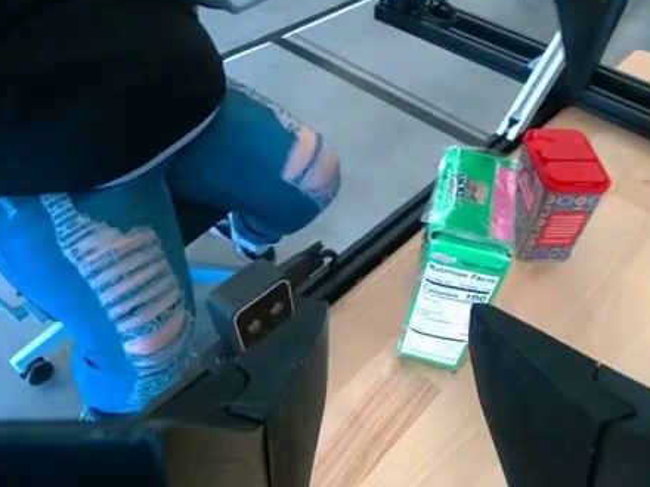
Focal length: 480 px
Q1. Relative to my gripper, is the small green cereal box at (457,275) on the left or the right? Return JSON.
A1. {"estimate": "right"}

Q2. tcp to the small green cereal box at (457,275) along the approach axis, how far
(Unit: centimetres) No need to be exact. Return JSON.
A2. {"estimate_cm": 12}

